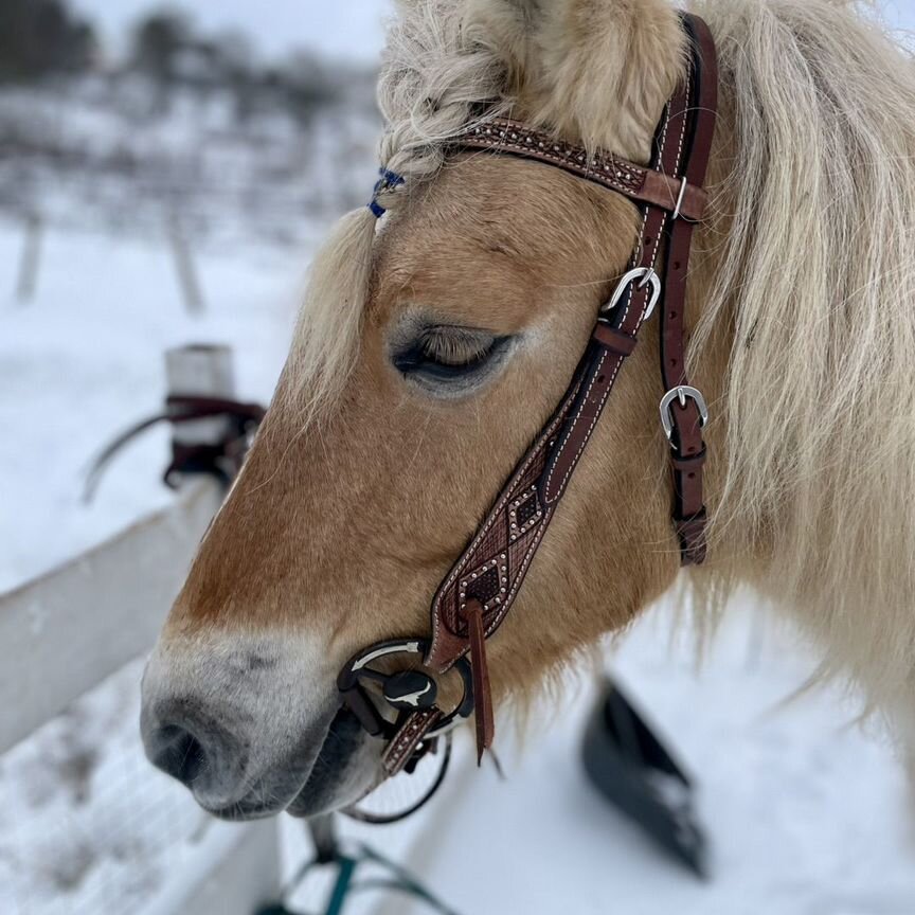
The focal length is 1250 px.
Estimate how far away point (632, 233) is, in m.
0.695
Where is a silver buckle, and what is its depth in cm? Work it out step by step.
Position in the image: (625, 285)
Edges: (600, 310), (660, 277)
Span in pixels = sqrt((660 - 600)^2 + (310 - 277)^2) = 68 px
Real span: about 3.8 cm
Depth = focal length * real span / span in pixels = 1250 * 3.8 / 68 = 69.9 cm
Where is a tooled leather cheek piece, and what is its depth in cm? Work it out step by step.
Position in the image: (578, 406)
Edges: (393, 771), (705, 24)
Span in pixels = sqrt((705 - 393)^2 + (771 - 24)^2) = 810 px
Real span: about 45.6 cm
Depth = focal length * real span / span in pixels = 1250 * 45.6 / 810 = 70.4 cm
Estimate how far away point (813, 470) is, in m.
0.708
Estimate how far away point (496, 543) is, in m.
0.705
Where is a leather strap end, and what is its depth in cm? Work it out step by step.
Position in the image: (480, 679)
Edges: (473, 600), (482, 761)
Span in pixels = sqrt((482 - 473)^2 + (761 - 600)^2) = 161 px
Real span: about 9.3 cm
Depth = focal length * real span / span in pixels = 1250 * 9.3 / 161 = 72.2 cm
